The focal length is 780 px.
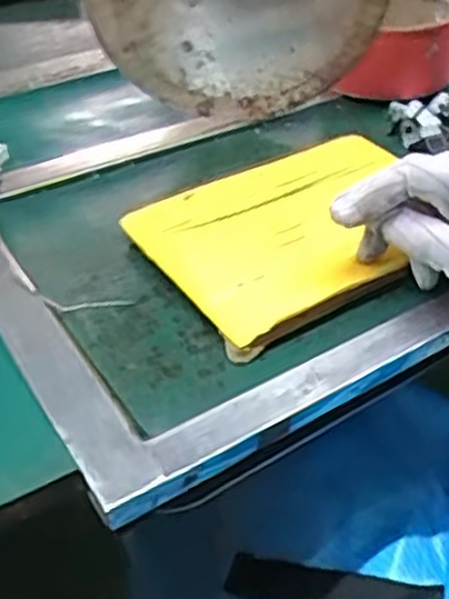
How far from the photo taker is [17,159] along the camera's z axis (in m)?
0.57

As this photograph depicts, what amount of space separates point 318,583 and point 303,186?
24.3 cm

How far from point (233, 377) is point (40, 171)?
9.84 inches

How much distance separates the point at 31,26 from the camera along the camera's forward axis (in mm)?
780

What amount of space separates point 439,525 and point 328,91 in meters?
0.33

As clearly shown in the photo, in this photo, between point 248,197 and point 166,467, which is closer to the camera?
point 166,467

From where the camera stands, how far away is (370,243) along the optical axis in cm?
43.7

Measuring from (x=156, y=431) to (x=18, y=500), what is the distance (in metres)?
0.07

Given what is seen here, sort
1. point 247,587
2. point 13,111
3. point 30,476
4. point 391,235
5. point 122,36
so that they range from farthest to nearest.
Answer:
point 13,111
point 122,36
point 247,587
point 391,235
point 30,476

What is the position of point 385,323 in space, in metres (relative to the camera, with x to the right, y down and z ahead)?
(0.087, 0.013, 0.422)

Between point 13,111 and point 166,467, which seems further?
point 13,111

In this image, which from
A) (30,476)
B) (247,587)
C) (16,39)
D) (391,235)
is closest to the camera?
(30,476)

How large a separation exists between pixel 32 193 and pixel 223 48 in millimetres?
198

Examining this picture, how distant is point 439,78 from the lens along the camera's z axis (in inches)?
24.90

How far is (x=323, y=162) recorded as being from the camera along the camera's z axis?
536 mm

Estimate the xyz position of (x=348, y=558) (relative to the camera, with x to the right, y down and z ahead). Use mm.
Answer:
(72, 149, 466)

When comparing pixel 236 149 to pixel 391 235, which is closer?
pixel 391 235

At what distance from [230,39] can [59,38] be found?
21.4 centimetres

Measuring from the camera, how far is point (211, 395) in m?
0.39

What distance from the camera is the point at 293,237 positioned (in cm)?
47.1

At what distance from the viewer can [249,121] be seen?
61.6 cm

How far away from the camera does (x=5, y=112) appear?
643 millimetres

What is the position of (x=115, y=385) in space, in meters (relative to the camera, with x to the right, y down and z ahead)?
(-0.054, 0.042, 0.402)
